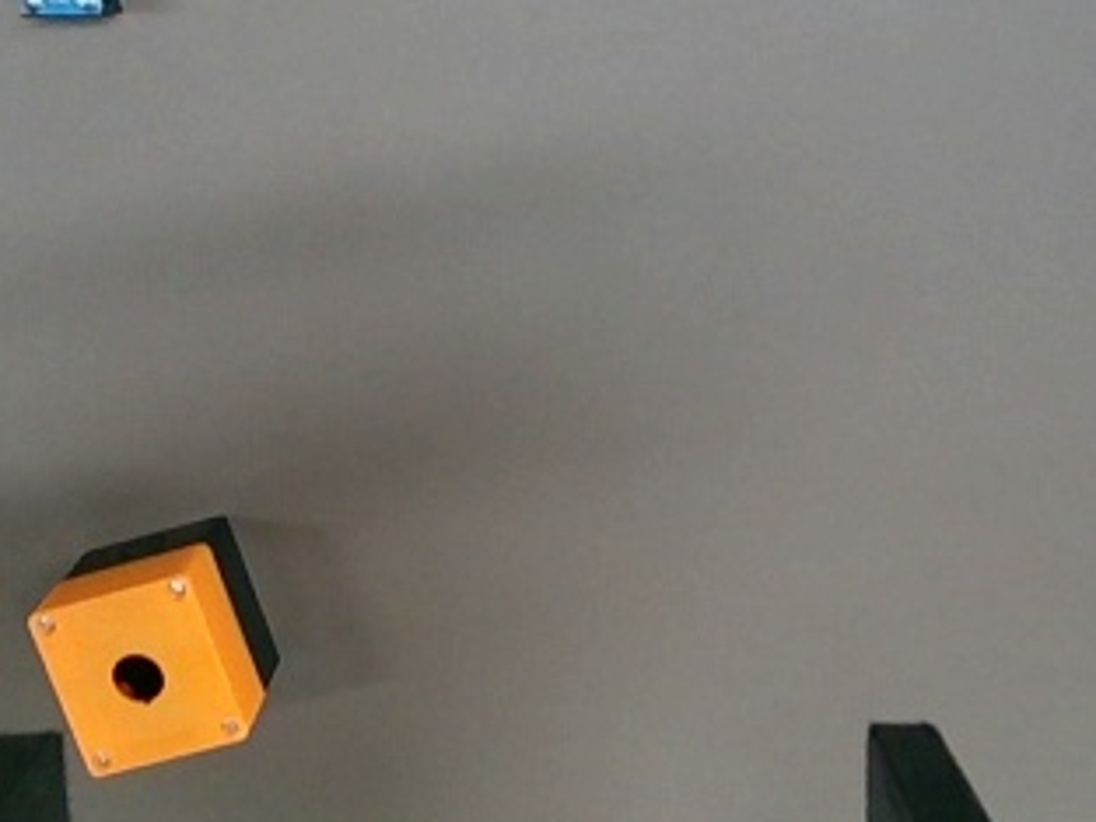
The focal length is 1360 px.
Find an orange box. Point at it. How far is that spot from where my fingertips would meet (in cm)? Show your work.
Where the fingertips would meet: at (468, 746), depth ≈ 16.4 cm
Orange box: at (155, 648), depth ≈ 55.8 cm
Forward = object depth - fingertip depth = 55.8 - 16.4 = 39.4 cm
Right of the fingertips ≈ -15.5 cm
Down from the fingertips ≈ 10.4 cm
Straight-line distance = √(forward² + right² + down²) = √(39.4² + (-15.5)² + 10.4²) = 43.6 cm
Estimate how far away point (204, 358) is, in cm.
59.8
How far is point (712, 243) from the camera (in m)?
0.580
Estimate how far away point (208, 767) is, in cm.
64.0
